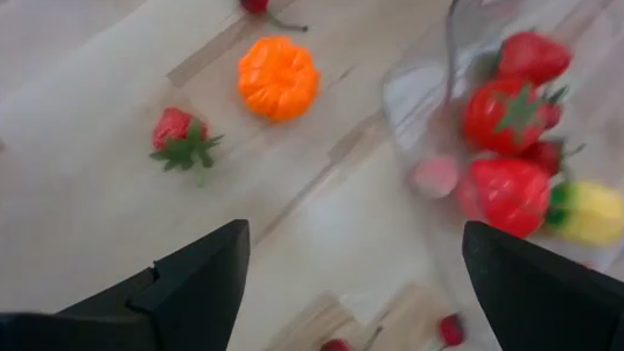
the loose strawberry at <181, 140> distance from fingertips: 14.6 centimeters
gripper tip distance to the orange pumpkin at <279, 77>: 14.4 centimeters
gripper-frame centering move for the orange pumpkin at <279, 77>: 3.7 centimeters to the left; 3.1 centimeters up
